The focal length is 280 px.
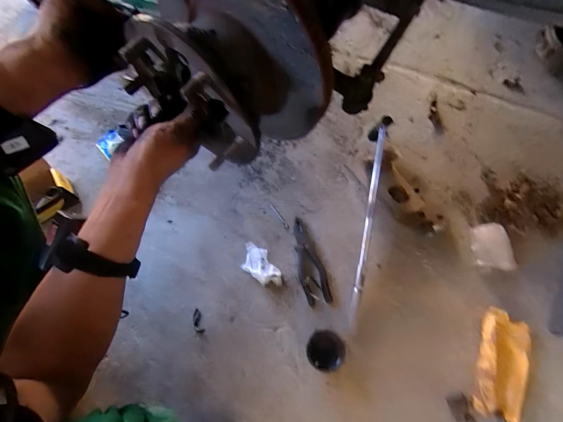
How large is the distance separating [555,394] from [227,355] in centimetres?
62.4

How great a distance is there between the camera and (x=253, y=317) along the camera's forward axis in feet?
1.87

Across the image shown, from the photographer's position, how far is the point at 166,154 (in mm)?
306

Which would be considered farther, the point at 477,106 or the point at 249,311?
the point at 477,106

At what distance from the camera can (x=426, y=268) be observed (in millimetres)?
616

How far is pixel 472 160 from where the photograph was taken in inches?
28.34

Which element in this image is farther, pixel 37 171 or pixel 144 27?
pixel 37 171

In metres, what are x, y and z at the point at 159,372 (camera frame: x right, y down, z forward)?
(-0.234, 0.310, 0.530)

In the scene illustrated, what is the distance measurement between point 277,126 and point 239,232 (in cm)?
29.6

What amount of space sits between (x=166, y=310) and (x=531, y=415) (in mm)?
712

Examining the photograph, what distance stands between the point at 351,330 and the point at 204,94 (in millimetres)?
497

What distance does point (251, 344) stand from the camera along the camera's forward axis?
0.55m

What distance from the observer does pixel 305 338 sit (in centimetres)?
55.2

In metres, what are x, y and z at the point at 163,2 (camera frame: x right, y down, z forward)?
(-0.175, -0.309, 0.410)

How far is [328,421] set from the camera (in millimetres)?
508

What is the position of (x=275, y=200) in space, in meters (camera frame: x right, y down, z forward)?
(-0.017, -0.026, 0.672)

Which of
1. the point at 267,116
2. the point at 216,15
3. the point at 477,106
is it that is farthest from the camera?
the point at 477,106

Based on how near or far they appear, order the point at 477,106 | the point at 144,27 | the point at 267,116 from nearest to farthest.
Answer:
the point at 144,27 → the point at 267,116 → the point at 477,106

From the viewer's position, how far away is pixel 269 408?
51.5 centimetres

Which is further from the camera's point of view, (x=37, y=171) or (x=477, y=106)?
(x=477, y=106)

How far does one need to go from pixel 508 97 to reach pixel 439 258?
1.858 ft

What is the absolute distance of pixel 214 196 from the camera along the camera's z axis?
0.67 metres

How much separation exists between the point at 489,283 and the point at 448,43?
0.77m
